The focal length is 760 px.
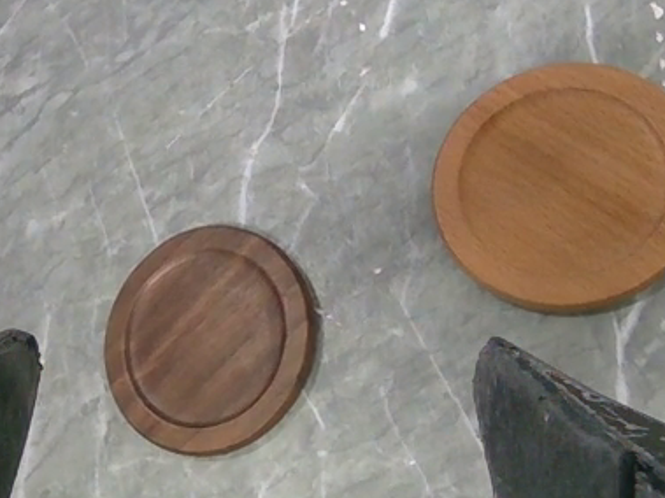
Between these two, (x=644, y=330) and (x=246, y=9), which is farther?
(x=246, y=9)

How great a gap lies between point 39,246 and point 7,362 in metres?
0.224

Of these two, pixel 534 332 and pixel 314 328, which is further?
pixel 314 328

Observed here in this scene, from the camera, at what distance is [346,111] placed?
30.8 centimetres

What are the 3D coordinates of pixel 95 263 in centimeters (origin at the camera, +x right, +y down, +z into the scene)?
(-10.4, 0.7, 32.5)

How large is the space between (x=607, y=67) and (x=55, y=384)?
0.250 metres

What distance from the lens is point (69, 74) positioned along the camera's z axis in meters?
0.361

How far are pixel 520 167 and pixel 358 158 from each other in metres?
0.063

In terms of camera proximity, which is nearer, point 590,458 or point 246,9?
point 590,458

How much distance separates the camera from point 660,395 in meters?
0.245

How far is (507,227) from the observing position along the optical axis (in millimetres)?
269

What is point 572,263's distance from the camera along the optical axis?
0.258 m

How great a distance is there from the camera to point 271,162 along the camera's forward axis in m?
0.313

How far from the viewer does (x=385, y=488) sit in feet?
0.861

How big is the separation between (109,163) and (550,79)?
190mm

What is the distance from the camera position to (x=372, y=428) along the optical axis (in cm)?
27.0

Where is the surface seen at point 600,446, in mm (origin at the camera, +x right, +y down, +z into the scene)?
(32, 24, 93)
